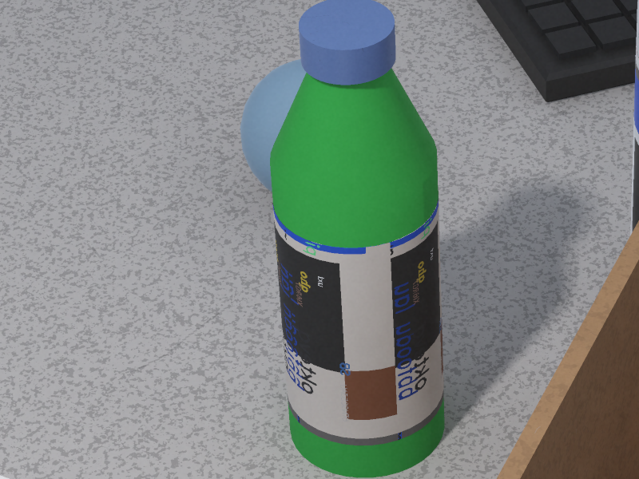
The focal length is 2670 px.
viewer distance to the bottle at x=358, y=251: 85.3 cm
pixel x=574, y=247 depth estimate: 100.8 cm
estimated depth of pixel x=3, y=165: 106.7 cm
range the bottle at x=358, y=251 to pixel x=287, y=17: 30.7 cm
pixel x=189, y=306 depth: 99.1 cm
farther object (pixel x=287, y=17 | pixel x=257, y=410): pixel x=287, y=17
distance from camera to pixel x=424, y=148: 85.2 cm
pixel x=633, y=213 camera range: 96.2 cm
